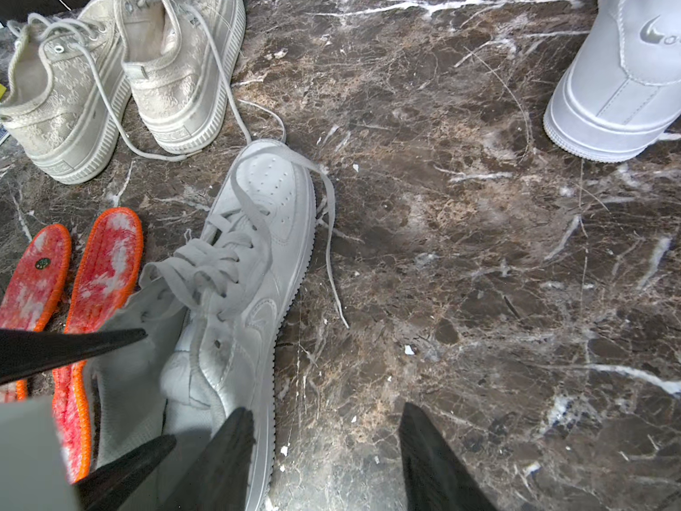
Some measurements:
Which of the shoe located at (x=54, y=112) or the beige sneaker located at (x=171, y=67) does not have the other one to its left, from the camera's view?
[A] the shoe
[B] the beige sneaker
Answer:
A
If the shoe and the beige sneaker were swept leftward together in the camera's view, which of the shoe or the beige sneaker would be at the back, liable to be bumped from behind?
[A] the shoe
[B] the beige sneaker
Answer:
B
